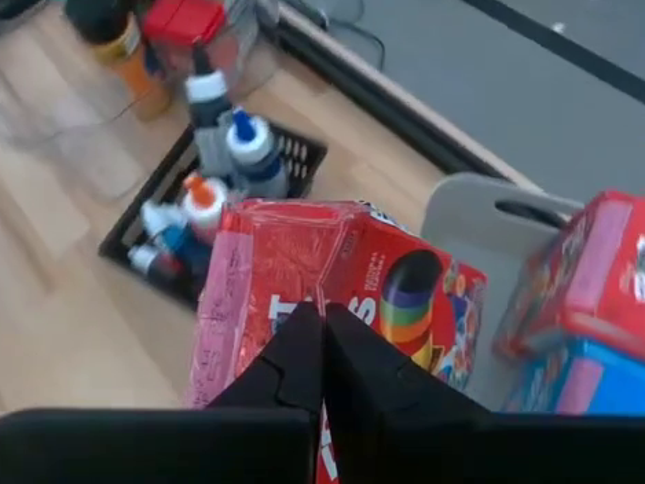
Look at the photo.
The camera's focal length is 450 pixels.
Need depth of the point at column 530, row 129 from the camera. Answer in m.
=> 1.326 m.
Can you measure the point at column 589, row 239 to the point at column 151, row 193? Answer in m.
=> 0.284 m.
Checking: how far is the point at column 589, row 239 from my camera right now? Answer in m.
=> 0.218 m.
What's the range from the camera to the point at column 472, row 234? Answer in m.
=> 0.325 m.
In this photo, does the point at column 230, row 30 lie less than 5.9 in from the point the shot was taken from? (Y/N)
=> N.
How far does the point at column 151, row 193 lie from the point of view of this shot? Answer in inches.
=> 13.2 in.
